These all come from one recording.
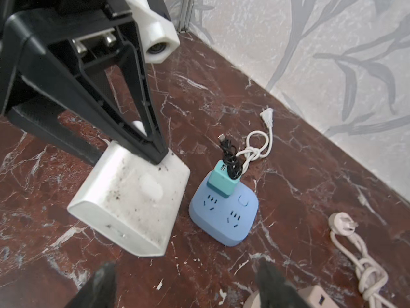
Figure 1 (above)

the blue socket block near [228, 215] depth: 34.1 centimetres
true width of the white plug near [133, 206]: 5.4 centimetres
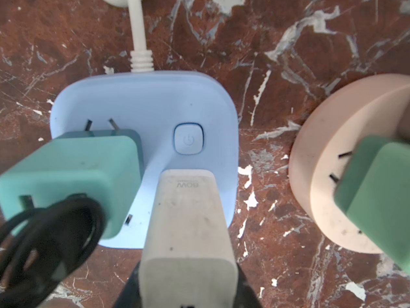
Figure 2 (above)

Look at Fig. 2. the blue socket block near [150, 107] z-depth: 10.8 centimetres
